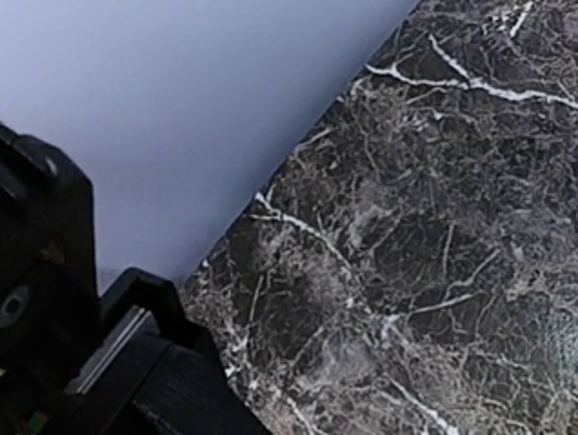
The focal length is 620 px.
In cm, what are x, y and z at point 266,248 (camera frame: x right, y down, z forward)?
(-2.0, 2.7, 54.9)

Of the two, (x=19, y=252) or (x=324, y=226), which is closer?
(x=19, y=252)

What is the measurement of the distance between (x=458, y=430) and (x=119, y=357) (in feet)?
0.86

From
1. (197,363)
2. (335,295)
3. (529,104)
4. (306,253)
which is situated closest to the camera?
(197,363)

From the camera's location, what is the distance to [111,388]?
136mm

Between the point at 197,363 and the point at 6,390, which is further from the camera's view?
the point at 197,363

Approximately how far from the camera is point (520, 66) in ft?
1.45

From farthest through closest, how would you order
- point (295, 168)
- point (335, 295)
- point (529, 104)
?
point (295, 168)
point (335, 295)
point (529, 104)

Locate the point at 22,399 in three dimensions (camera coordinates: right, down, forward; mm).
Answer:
(-46, 31, 97)

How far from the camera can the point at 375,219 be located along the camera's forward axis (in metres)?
0.48

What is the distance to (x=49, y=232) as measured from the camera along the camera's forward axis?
0.258 ft

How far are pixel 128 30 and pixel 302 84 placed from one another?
0.18 meters

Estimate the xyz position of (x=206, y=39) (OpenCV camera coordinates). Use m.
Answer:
(-0.077, -0.159, 0.544)

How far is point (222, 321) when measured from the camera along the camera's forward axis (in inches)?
21.42

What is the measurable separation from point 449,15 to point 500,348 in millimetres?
317

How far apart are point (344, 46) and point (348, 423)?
1.202 feet

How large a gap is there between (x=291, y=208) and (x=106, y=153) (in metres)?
0.18

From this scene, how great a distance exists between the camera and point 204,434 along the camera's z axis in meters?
0.13

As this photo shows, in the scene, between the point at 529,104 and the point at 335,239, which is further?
the point at 335,239

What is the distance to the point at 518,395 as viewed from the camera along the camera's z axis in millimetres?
329

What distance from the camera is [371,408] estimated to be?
0.40m

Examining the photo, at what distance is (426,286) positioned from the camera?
1.351ft

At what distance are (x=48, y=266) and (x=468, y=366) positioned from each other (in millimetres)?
323
